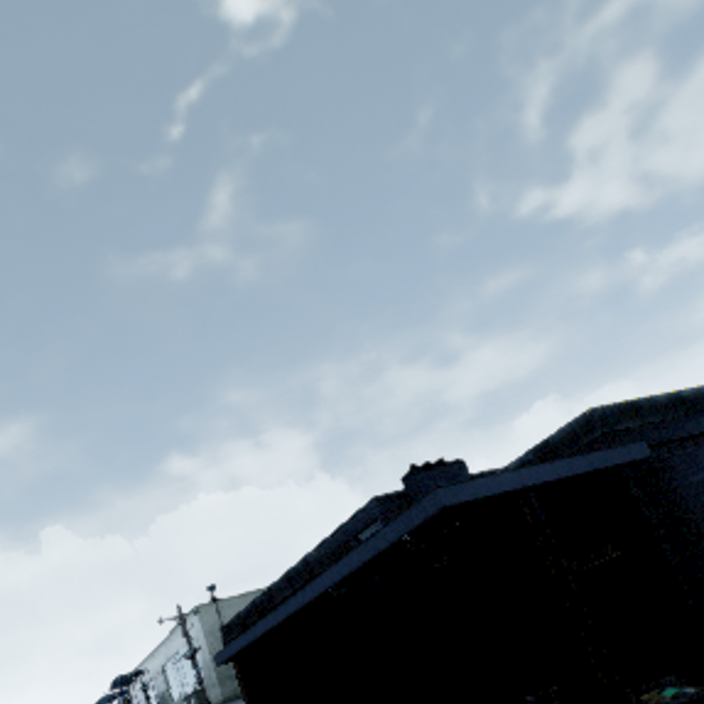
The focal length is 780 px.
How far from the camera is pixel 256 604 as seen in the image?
2586 cm

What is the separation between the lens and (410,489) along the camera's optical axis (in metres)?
25.6

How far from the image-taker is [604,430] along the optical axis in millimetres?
18184

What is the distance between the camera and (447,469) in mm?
26044

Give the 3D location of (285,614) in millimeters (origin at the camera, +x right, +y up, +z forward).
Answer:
(-1881, -7384, 20674)

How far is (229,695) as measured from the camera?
122 ft

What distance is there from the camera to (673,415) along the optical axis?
19336 mm

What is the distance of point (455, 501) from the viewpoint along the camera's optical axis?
571 inches

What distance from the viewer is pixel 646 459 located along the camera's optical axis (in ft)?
56.7

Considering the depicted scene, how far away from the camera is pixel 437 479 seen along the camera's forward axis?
84.2 feet
